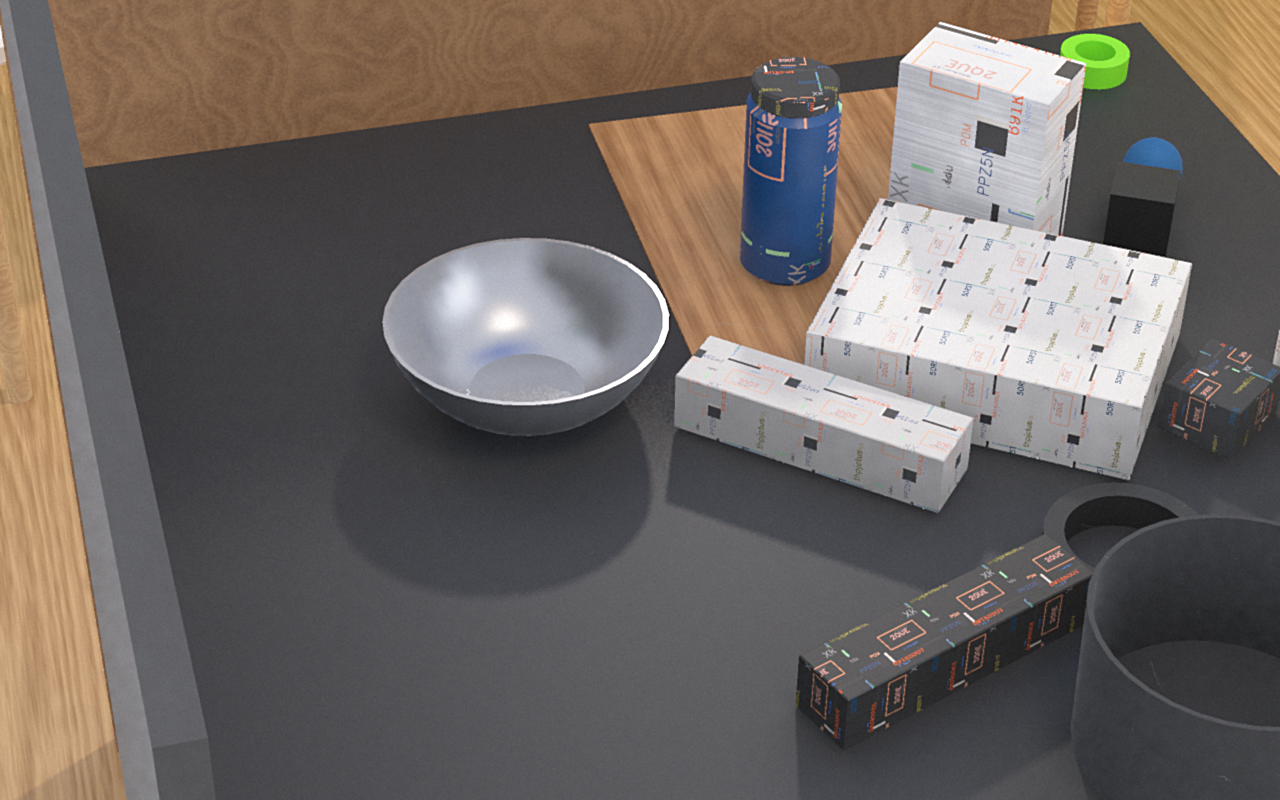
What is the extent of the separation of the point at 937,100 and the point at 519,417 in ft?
1.223

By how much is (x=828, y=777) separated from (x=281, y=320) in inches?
21.38

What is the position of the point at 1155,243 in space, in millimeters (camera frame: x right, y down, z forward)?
(363, -110, 1772)

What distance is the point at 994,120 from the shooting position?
5.478 feet

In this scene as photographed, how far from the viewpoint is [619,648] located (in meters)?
1.451

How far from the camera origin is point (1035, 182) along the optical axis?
1.679 meters

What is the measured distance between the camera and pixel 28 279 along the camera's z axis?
3.085m

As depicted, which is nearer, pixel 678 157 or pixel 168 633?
pixel 168 633

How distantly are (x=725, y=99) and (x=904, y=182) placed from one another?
24.9 cm

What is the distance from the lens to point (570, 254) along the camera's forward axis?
1.673 m

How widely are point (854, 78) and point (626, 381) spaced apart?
50.7 cm

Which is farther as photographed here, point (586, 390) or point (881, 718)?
point (586, 390)

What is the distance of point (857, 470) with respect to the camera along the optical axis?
5.112 ft

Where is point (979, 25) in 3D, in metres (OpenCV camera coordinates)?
(0.300, -0.331, 2.227)

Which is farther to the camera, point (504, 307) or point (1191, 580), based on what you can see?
point (504, 307)

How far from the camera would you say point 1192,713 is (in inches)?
50.43

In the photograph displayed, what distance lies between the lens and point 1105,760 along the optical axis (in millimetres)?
1349

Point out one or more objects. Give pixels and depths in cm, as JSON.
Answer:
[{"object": "box", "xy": [942, 641], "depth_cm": 140.2}]
